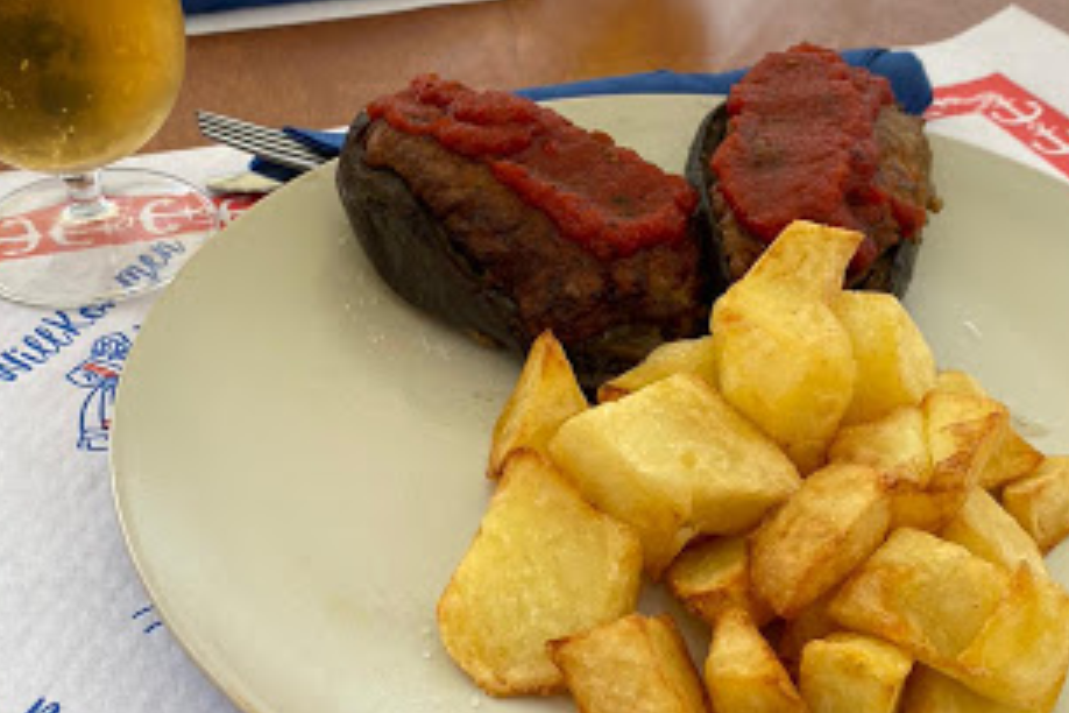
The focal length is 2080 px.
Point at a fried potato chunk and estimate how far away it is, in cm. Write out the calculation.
Pixel: (536, 578)
Edges: (480, 686), (578, 491)
Span in the image = √((578 - 480)² + (686 - 491)²) = 218 px
True span ≈ 4.5 cm
Depth = focal length × true span / span in the image = 2080 × 4.5 / 218 = 42.9 cm
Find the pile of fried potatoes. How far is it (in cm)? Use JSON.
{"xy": [773, 533], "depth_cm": 42.5}
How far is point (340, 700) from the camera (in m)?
0.413
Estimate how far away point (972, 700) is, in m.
0.406
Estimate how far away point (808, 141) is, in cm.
52.2
